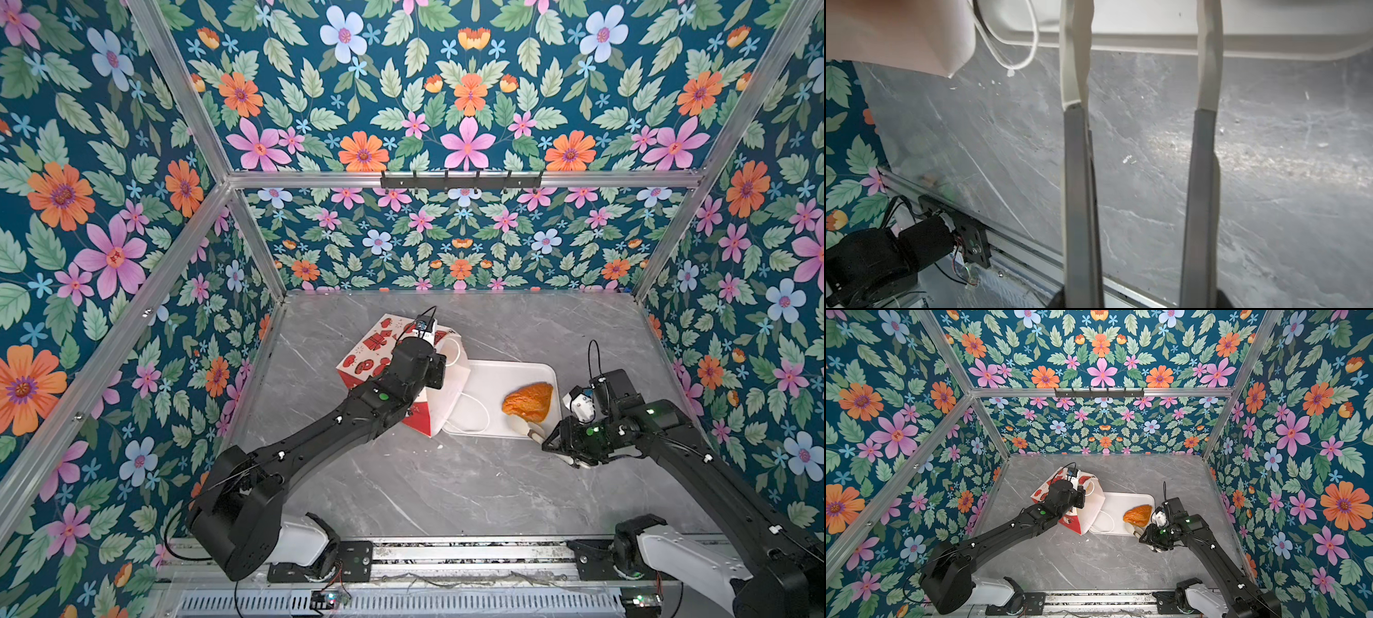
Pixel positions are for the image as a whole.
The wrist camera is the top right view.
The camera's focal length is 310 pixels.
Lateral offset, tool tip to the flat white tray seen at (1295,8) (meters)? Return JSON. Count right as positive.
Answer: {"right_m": 0.079}
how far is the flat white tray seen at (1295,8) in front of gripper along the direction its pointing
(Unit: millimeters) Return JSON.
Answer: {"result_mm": 97}
